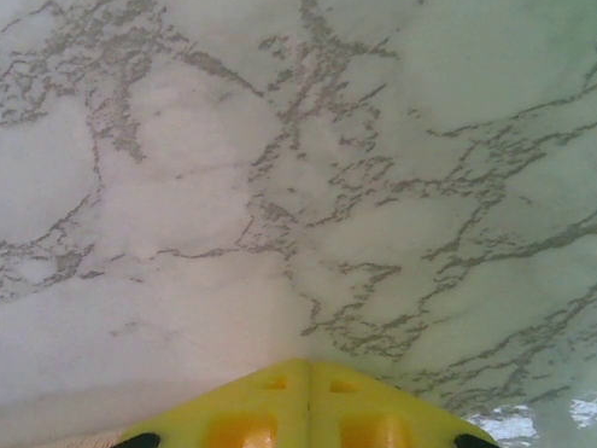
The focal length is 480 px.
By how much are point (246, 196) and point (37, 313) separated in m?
0.060

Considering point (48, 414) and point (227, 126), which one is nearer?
point (227, 126)

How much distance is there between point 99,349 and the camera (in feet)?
0.356

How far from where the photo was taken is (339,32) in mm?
76

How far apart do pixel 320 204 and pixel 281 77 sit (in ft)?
0.076

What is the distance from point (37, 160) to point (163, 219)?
0.030 meters

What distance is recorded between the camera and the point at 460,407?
3.53 inches

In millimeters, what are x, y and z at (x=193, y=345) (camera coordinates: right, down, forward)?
(-22, 26, 101)

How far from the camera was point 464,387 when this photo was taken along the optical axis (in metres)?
0.088

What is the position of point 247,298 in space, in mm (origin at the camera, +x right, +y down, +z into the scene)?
(-10, 15, 95)

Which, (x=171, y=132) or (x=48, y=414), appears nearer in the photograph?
(x=171, y=132)

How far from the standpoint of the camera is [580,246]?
76mm

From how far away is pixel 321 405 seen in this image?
7.3 centimetres

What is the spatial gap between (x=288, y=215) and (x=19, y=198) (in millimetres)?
60

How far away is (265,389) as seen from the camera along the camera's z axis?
0.080 metres

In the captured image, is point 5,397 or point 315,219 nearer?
point 315,219

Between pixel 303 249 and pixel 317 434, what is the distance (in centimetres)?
3.3

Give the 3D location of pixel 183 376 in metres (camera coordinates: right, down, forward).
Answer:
(-0.025, 0.033, 0.104)

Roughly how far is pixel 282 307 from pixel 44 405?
7.0 cm

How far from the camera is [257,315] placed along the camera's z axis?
0.095 meters

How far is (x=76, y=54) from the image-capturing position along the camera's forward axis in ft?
0.292
